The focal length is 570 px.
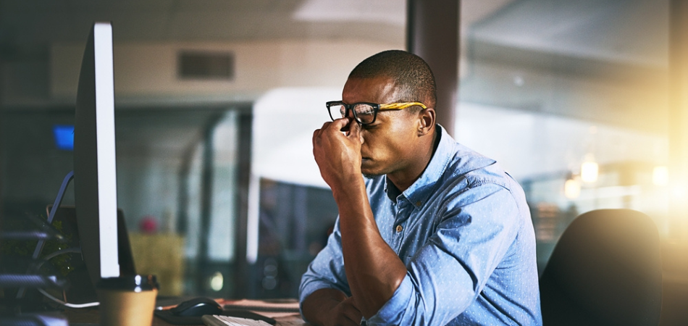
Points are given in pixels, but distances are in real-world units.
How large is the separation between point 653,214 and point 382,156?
335 centimetres

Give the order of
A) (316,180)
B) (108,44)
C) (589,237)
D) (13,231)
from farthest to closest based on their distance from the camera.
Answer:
(316,180), (589,237), (13,231), (108,44)

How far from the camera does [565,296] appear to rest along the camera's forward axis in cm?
145

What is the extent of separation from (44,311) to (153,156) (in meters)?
4.19

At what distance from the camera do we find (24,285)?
0.80 m

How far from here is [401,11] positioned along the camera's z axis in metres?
4.80

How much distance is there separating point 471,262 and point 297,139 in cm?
403

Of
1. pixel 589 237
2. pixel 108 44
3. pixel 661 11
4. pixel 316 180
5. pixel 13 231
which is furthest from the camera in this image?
pixel 316 180

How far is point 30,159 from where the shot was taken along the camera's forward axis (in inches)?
204

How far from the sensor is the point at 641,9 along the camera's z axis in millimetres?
4062

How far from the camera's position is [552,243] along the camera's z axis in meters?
4.12

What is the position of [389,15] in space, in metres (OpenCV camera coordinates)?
(0.39, -1.26, 4.84)

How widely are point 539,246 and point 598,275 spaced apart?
2904mm

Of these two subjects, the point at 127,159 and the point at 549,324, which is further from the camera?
the point at 127,159

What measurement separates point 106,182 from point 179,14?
442 centimetres

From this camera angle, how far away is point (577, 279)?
1429mm

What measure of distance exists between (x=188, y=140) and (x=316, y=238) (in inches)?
57.7

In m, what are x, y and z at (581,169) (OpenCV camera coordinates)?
(1.71, 0.04, 4.10)

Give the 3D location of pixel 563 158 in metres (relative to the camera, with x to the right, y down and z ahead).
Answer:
(1.59, -0.03, 4.12)

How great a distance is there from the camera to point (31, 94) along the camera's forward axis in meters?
5.25

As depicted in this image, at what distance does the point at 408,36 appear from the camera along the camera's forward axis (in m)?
3.28

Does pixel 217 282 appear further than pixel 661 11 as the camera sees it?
Yes

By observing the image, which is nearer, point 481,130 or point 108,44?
point 108,44
